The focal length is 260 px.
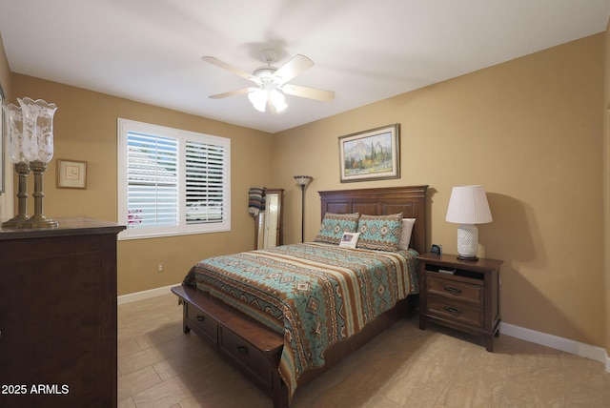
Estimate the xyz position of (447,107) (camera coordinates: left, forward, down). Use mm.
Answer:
(-1627, 3025, -1105)

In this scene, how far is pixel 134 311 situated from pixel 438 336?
11.2ft

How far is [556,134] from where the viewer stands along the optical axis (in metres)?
2.39

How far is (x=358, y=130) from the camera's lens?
12.7 ft

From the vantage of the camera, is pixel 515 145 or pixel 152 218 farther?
pixel 152 218

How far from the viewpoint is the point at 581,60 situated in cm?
228

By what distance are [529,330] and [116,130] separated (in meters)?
5.11

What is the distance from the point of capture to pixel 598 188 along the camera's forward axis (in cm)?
220

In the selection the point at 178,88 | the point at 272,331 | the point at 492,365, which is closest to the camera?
the point at 272,331

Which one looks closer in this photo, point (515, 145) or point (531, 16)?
point (531, 16)

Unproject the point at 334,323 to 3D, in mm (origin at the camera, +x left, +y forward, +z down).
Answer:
(-209, 1909, 862)

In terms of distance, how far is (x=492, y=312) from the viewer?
231 cm

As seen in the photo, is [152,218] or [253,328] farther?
[152,218]

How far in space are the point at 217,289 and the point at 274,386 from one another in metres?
0.97

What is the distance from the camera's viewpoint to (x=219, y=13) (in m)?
1.96

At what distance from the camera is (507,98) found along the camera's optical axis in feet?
8.64

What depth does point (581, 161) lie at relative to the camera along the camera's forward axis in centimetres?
227

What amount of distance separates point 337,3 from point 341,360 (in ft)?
8.92

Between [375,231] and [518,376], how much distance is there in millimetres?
1708

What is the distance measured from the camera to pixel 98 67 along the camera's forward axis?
2691mm

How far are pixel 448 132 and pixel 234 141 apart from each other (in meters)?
3.30

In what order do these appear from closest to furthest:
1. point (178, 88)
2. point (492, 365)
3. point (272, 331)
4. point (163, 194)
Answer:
point (272, 331)
point (492, 365)
point (178, 88)
point (163, 194)

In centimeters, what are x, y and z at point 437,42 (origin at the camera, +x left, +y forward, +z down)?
(-115, 231, -141)
